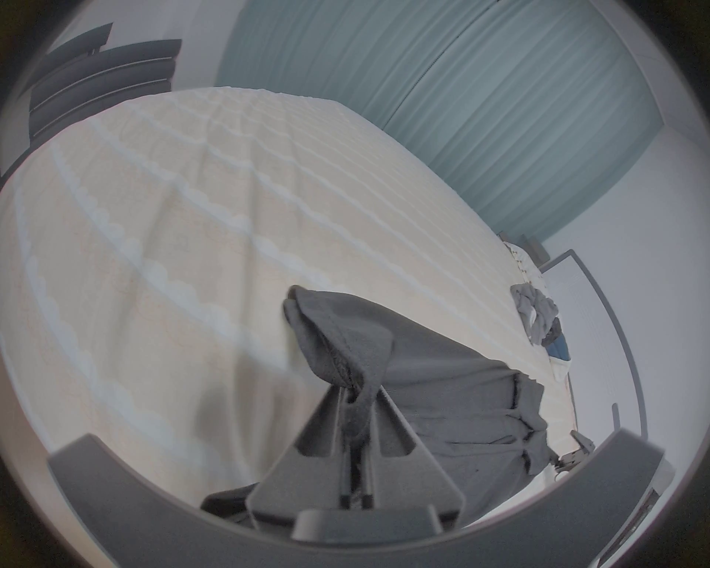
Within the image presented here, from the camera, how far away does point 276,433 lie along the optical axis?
0.09 meters

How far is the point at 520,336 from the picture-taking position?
0.42m

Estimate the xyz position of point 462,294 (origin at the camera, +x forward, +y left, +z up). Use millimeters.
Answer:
(315, -194, -16)

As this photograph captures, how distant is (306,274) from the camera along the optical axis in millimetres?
164

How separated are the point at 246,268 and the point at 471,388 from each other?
0.919ft

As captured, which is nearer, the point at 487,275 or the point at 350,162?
the point at 350,162

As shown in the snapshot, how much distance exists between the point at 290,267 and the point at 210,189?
11.4 centimetres

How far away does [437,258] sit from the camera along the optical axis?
0.33 metres

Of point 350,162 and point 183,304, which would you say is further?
point 350,162

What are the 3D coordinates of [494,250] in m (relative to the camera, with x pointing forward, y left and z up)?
(0.776, -0.666, 0.162)

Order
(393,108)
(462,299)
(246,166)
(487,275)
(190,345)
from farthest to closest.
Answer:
(393,108)
(487,275)
(462,299)
(246,166)
(190,345)

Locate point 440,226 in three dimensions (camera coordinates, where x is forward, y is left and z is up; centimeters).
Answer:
(43.3, -21.0, 14.2)

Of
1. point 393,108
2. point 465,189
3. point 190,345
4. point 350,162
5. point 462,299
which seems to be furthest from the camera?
point 465,189

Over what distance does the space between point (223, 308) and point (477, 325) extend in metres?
0.35

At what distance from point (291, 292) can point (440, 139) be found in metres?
1.50

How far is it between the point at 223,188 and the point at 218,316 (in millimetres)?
132

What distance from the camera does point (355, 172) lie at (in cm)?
33.5

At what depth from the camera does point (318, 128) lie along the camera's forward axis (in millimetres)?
390

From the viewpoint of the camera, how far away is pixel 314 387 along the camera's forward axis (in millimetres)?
120

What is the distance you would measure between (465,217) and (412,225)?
55.2 cm

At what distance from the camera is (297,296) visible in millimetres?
142

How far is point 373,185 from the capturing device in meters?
0.34

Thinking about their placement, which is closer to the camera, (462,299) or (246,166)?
(246,166)
